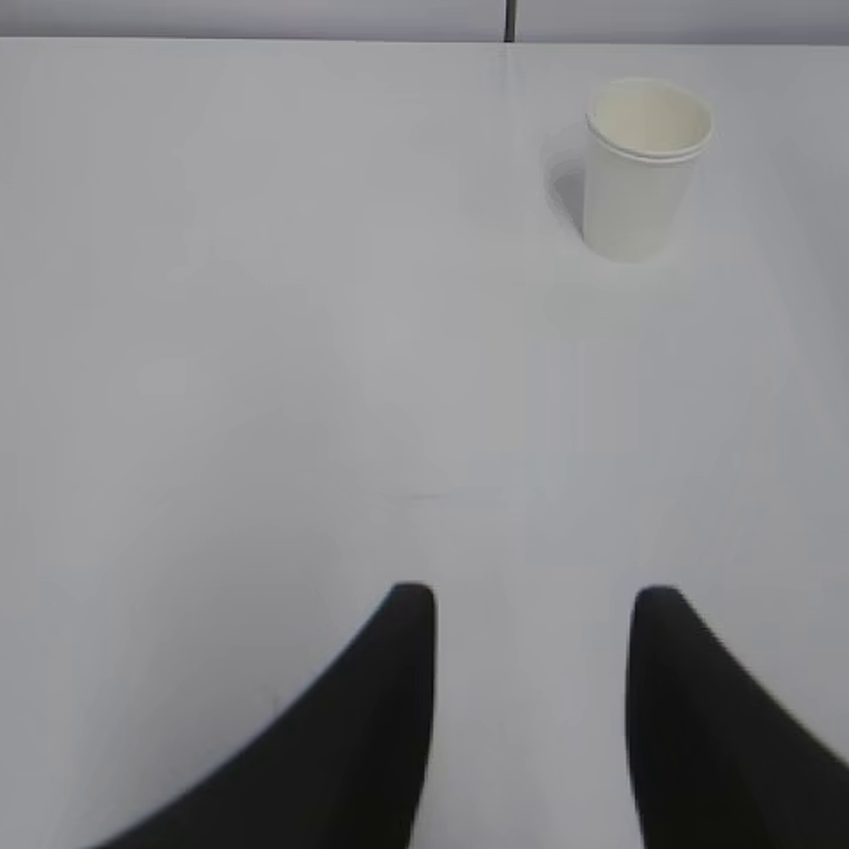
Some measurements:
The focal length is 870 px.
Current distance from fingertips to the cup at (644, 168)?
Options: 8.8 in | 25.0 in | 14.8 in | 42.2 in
14.8 in
